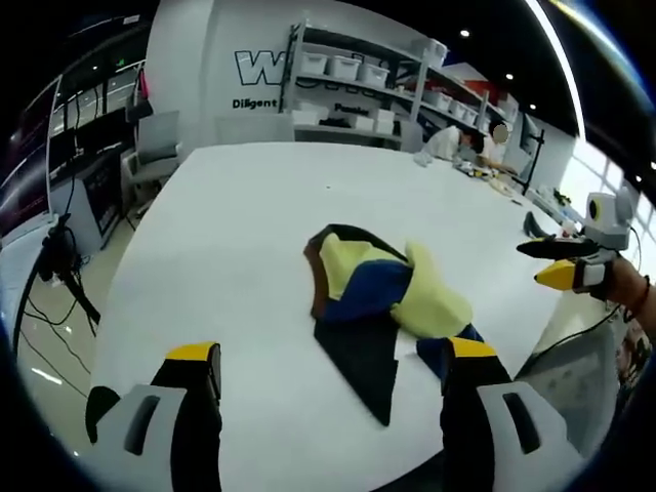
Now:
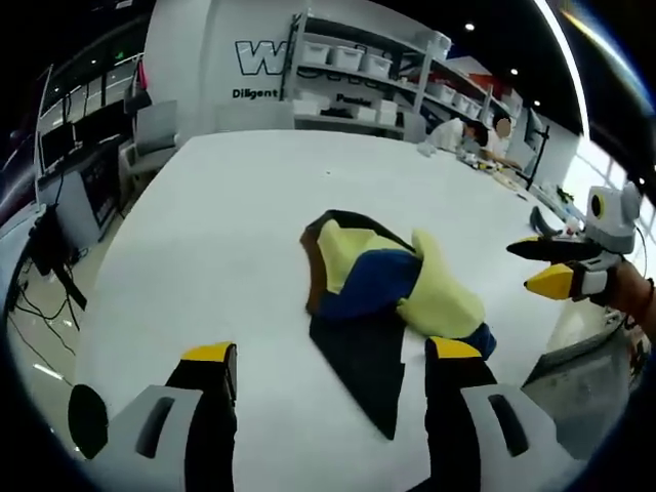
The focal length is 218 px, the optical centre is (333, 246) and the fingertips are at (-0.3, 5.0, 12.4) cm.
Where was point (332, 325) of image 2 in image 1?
[334, 327]
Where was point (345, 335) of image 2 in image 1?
[345, 336]
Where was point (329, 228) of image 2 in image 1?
[330, 240]
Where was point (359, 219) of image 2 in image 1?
[357, 232]
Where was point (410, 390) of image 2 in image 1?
[404, 383]
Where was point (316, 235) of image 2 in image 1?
[318, 247]
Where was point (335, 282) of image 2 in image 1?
[336, 290]
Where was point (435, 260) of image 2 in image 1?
[425, 269]
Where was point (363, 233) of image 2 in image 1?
[360, 245]
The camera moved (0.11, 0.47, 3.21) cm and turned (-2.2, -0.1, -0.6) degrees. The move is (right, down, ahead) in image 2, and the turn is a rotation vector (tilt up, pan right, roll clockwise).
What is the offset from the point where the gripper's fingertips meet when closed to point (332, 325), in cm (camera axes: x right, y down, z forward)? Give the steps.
Match in image 1: (334, 327)
Lens distortion: small
With the camera's turn undone = (334, 327) rotated by (2.2, 0.1, 0.6) degrees = (334, 318)
Shift in y = 318 - 325 = -7 px, too small to triangulate
Estimated depth ~ 21.2 cm
Right of the camera ~ 0.0 cm
Down from the camera ~ 8.0 cm
From the fingertips = (right, down, depth) - fingertips = (0.0, 8.0, 21.2) - (-0.3, 5.0, 12.4) = (0.3, 3.0, 8.8) cm
Would closing now pinch that exact spot? no
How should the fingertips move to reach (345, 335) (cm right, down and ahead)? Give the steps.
Match in image 1: (345, 336)
Lens distortion: small
With the camera's turn undone = (345, 336) rotated by (2.2, 0.1, 0.6) degrees = (344, 326)
Shift in y = 326 - 335 = -9 px, too small to triangulate
Estimated depth ~ 20.7 cm
Right of the camera ~ 1.2 cm
Down from the camera ~ 9.0 cm
From the fingertips = (right, down, depth) - fingertips = (1.2, 9.0, 20.7) - (-0.3, 5.0, 12.4) = (1.5, 4.0, 8.3) cm
Would closing now pinch that exact spot? no
